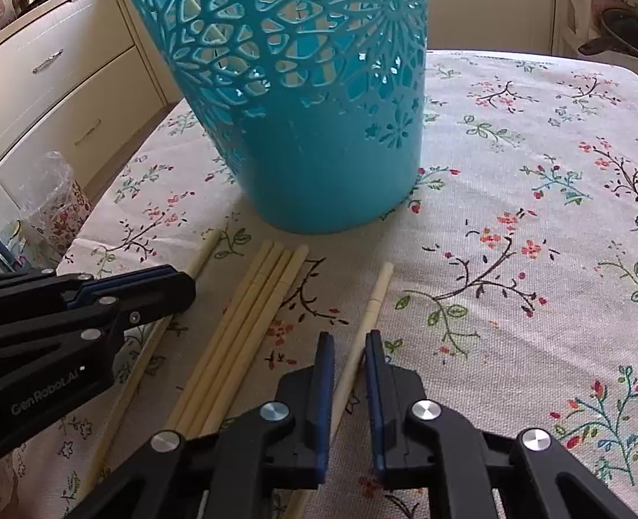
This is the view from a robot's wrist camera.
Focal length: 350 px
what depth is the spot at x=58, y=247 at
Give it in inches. 32.1 inches
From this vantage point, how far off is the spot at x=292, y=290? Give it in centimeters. 15.4 centimeters
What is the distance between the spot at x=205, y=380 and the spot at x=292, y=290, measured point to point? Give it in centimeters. 5.4 centimeters
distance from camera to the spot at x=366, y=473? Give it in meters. 0.099 meters
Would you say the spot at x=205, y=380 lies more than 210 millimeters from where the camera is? no
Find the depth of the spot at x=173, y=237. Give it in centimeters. 19.6 centimeters
